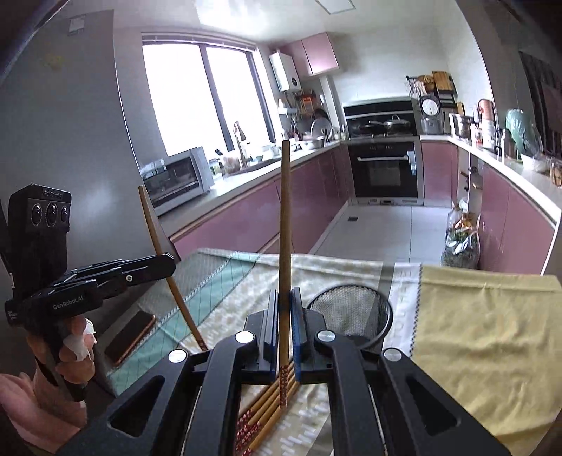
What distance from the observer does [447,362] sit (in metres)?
0.17

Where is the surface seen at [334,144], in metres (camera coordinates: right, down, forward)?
(0.551, -1.025, 2.029)

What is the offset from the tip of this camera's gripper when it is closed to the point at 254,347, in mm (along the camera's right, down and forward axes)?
(-12, 4, -54)

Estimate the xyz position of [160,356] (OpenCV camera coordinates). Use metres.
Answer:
(-0.213, 0.200, 0.297)

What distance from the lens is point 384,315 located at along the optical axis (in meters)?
0.18

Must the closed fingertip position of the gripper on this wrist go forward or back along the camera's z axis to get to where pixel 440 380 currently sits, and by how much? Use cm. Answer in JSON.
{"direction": "forward", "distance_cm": 3.1}

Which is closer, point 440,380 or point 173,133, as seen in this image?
point 440,380

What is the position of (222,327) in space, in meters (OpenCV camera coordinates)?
(-0.102, 0.145, 0.340)

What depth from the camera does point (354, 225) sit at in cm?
205.1

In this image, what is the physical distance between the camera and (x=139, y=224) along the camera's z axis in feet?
1.79

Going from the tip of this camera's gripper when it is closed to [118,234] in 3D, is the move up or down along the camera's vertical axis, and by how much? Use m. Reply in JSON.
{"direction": "up", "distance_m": 0.061}

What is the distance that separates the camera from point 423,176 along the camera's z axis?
185.8 centimetres

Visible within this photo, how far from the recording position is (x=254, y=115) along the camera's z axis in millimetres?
2065

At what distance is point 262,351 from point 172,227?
780mm

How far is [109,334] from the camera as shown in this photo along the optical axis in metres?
0.36

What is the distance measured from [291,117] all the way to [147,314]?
2498 millimetres

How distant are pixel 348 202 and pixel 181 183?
203.7cm

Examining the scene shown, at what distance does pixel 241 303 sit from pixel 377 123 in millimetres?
2436

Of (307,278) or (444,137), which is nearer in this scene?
(307,278)

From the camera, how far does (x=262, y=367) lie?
6.7 cm

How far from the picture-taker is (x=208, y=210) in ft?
2.83

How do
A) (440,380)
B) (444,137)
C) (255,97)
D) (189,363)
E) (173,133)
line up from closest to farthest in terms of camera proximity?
(189,363), (440,380), (173,133), (444,137), (255,97)

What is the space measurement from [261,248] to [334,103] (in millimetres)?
2317

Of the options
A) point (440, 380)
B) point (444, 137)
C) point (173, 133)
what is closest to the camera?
point (440, 380)

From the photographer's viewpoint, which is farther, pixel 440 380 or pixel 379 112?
pixel 379 112

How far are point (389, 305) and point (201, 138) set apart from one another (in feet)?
5.92

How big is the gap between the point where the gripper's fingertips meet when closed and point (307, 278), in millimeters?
276
